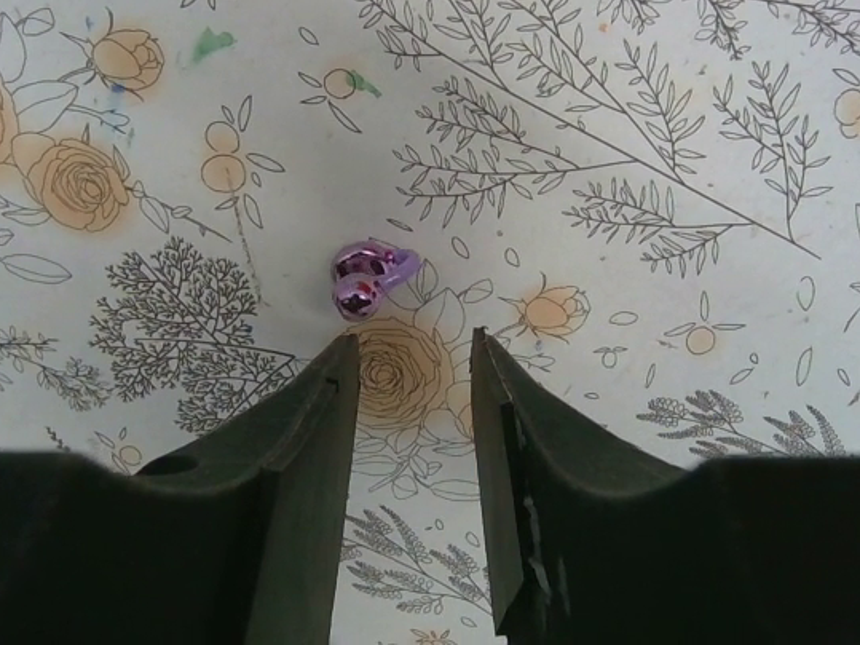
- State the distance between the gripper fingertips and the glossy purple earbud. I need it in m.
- Measured from the fingertips, the glossy purple earbud is 0.04 m away.
